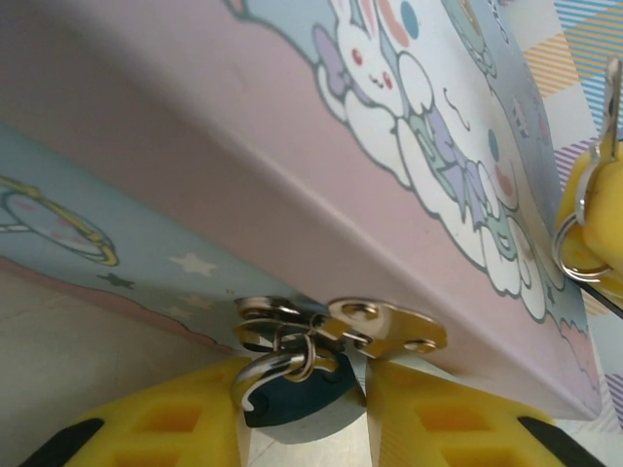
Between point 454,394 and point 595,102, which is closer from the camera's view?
point 454,394

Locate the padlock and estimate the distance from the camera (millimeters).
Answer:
[304, 397], 79 millimeters

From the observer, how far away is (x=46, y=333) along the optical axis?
0.078 m

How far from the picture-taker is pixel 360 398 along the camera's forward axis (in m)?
0.087

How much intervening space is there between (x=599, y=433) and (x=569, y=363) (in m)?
0.452

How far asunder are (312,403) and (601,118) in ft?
2.273

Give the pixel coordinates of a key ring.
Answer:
(584,238)

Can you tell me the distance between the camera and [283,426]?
0.258 ft

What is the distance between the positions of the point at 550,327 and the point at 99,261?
87mm

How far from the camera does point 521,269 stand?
0.239 ft

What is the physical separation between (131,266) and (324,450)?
0.318ft

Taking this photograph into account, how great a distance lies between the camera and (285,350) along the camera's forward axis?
0.073 metres

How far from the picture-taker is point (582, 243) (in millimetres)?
70

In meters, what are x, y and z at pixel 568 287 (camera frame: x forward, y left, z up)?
(0.098, -0.068, -0.014)

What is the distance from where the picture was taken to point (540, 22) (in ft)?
2.017

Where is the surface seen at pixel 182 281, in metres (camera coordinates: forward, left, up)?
(0.064, 0.021, -0.008)

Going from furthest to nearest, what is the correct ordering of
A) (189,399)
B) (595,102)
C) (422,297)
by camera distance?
(595,102), (189,399), (422,297)

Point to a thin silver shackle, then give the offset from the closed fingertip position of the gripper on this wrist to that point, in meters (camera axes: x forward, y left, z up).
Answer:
(265, 368), offset (-0.022, 0.008, 0.011)

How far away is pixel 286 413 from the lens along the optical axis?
3.08 inches

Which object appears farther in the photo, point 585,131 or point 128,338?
point 585,131

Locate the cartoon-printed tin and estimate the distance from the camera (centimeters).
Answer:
(293,146), 3.5 centimeters

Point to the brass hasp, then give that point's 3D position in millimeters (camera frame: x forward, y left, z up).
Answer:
(388, 328), at (58, -13, -14)
